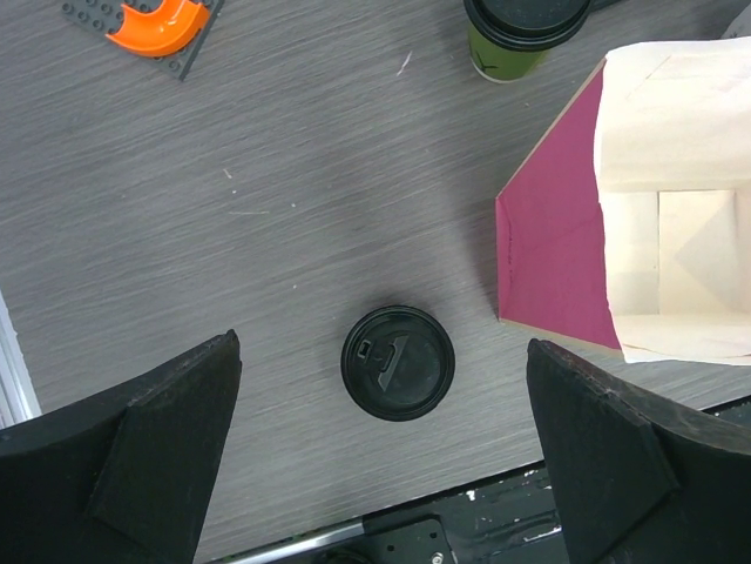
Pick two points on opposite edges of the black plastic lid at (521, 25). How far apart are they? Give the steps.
True size ≈ 7.0 cm
Endpoints: (475, 25), (581, 25)
Size in the image = 581 - 475 = 106 px
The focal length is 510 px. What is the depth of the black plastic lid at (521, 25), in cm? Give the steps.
Distance from the camera = focal length × true size / size in the image = 510 × 7.0 / 106 = 33.7 cm
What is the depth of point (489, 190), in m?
0.449
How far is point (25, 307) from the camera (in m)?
0.474
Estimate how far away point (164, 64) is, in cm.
45.7
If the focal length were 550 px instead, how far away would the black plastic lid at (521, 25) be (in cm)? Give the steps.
Distance from the camera = focal length × true size / size in the image = 550 × 7.0 / 106 = 36.3 cm
